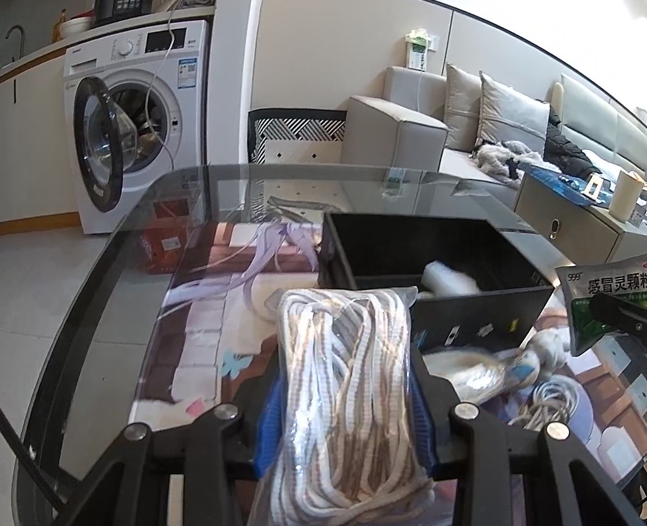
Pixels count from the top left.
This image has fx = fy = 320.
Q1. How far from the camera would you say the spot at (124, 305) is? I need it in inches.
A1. About 10.1 in.

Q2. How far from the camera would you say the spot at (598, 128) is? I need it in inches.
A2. About 60.0 in.

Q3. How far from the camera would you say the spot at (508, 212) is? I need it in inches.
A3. About 21.6 in.

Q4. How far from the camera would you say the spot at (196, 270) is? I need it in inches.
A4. About 12.1 in.

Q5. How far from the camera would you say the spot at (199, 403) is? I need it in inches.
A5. About 7.4 in.

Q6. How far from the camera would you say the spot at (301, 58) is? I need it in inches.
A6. About 54.1 in.

